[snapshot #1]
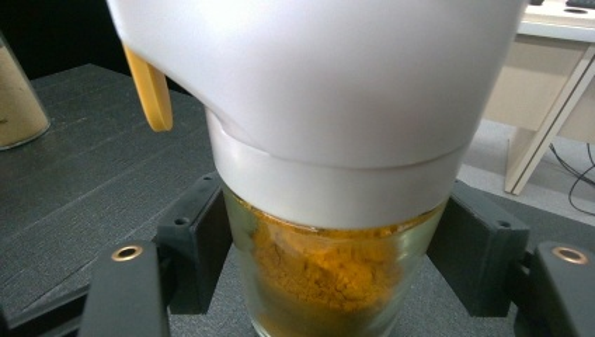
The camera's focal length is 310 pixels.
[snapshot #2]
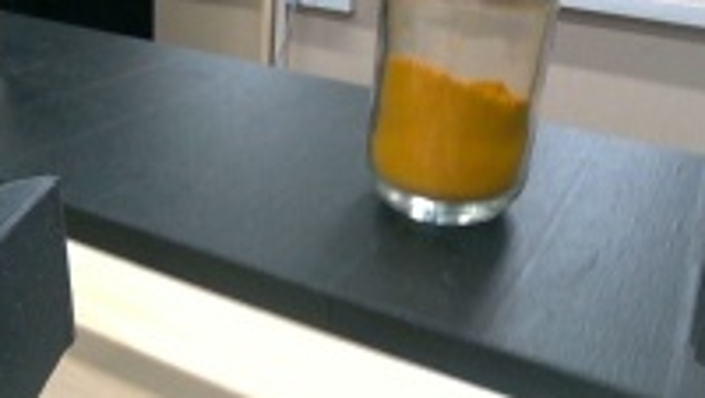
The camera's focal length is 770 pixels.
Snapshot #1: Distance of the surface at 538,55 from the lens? ~1.18 m
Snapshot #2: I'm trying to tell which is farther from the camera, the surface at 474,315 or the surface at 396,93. The surface at 396,93
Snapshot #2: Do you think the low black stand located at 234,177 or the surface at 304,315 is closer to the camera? The surface at 304,315
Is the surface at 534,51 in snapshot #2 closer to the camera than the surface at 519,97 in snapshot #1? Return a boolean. True
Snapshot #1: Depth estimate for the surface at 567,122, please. ~1.23 m
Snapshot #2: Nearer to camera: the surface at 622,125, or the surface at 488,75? The surface at 488,75
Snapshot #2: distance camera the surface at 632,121 ~1.68 m
